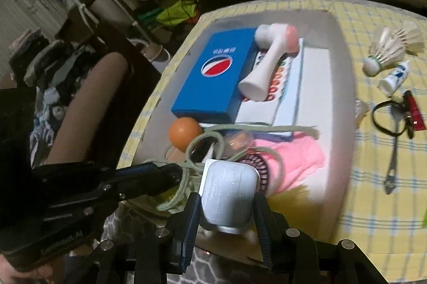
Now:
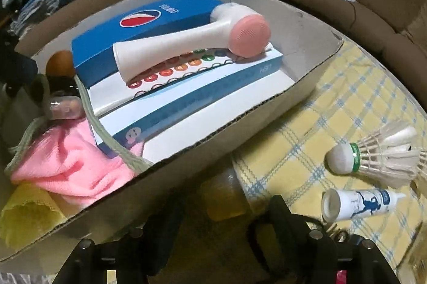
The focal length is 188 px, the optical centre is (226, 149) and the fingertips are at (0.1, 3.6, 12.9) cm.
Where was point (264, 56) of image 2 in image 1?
[299, 45]
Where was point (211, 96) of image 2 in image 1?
[301, 80]
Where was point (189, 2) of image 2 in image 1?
[229, 39]
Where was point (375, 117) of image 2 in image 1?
[362, 34]
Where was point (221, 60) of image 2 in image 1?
[288, 60]
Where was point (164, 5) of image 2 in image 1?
[216, 50]
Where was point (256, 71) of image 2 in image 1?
[301, 56]
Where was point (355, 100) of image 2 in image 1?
[347, 34]
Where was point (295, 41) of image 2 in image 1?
[306, 27]
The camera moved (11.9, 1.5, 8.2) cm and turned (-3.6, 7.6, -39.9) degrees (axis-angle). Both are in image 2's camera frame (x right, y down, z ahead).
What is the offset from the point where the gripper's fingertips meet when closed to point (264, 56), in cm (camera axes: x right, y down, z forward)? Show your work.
Match in image 1: (299, 45)
Lens distortion: too large to triangulate
Depth ≈ 15.8 cm
Right of the camera ≈ 3.6 cm
Down from the camera ≈ -8.6 cm
Offset = (right, down, depth) - fingertips = (3.6, -8.6, 15.8) - (0.1, 3.6, 12.9) = (3.5, -12.2, 2.9) cm
Would the fingertips close on that exact spot? no
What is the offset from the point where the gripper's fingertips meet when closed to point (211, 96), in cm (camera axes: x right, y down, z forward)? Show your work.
Match in image 1: (301, 80)
Lens distortion: too large to triangulate
Depth ≈ 14.6 cm
Right of the camera = (x - centre x) × depth / focal length = (211 - 226) × 14.6 / 188 = -1.2 cm
Down from the camera = (y - centre y) × depth / focal length = (96 - 149) × 14.6 / 188 = -4.1 cm
Offset = (right, down, depth) - fingertips = (-1.2, -4.1, 14.6) - (0.1, 3.6, 12.9) = (-1.3, -7.7, 1.7) cm
Would the fingertips close on that exact spot? no
